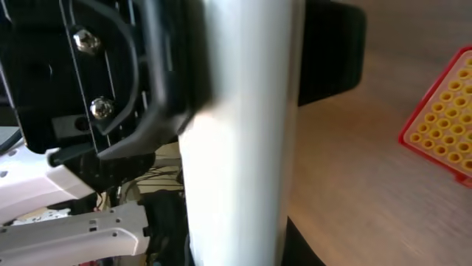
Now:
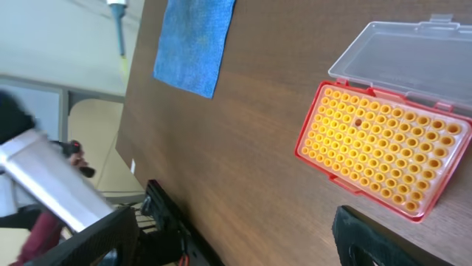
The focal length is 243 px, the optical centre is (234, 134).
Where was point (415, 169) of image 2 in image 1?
out of view
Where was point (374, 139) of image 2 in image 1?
out of view
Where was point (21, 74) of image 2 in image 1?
hidden
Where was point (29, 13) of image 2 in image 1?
out of view
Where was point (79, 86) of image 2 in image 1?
hidden
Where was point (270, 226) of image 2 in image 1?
[331, 216]
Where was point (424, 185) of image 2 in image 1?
out of view
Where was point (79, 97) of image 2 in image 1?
hidden
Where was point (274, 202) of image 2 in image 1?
[340, 191]
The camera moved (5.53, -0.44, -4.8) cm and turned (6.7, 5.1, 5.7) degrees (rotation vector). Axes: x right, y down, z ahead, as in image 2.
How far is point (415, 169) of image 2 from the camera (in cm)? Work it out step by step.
In image 1: out of view, so can't triangulate
Depth ≈ 18.6 cm
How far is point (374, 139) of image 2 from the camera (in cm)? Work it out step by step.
In image 1: out of view, so can't triangulate
Depth ≈ 20.8 cm
